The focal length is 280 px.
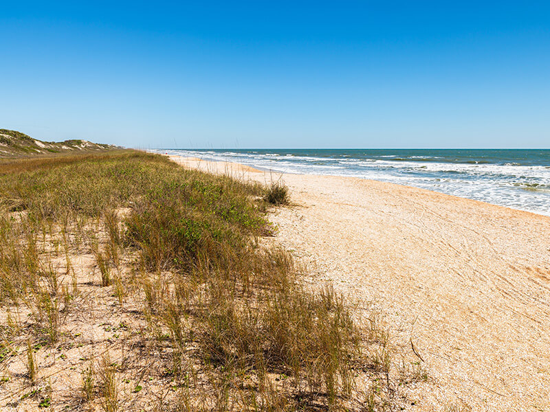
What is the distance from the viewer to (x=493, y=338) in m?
3.60

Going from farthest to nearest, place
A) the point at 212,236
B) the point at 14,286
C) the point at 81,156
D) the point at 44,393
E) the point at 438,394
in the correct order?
the point at 81,156 > the point at 212,236 > the point at 14,286 > the point at 438,394 > the point at 44,393

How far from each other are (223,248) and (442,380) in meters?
3.19

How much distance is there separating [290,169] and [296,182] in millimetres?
13268

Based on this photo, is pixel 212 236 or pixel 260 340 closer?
pixel 260 340

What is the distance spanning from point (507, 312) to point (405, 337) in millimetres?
2252

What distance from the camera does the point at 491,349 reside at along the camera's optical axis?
3344mm

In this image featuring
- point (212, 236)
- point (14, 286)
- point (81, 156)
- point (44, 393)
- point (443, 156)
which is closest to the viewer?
point (44, 393)

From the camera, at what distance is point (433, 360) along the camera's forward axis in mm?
2986

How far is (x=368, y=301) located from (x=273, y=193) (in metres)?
6.43

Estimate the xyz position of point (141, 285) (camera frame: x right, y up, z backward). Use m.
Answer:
(-1.72, -1.03, -3.63)

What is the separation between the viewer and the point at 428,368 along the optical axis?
2840mm

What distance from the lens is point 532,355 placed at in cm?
333

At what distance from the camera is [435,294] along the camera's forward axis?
4.65m

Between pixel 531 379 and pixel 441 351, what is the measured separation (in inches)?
32.6

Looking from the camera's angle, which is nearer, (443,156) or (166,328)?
(166,328)

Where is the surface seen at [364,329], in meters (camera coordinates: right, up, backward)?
(1.04, -1.44, -3.29)

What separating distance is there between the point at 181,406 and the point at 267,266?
2.53 m

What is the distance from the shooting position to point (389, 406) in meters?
2.32

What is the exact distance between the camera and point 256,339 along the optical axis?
266 cm

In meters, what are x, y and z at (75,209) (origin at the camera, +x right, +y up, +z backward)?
(-4.47, -0.07, -6.34)

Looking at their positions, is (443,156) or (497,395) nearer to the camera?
(497,395)

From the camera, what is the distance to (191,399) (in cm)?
213
